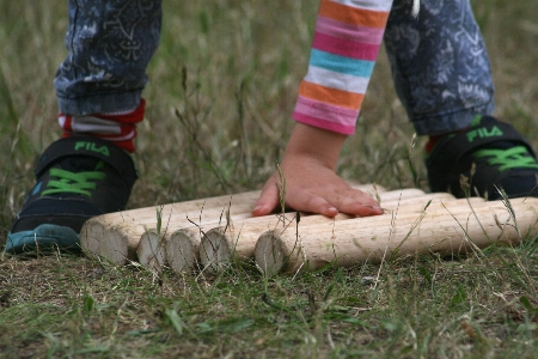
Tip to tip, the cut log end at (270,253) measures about 4 cm.
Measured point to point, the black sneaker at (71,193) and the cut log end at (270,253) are 26 cm apart.
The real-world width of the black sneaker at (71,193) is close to 8 cm.
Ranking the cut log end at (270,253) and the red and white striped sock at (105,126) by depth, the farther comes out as the red and white striped sock.
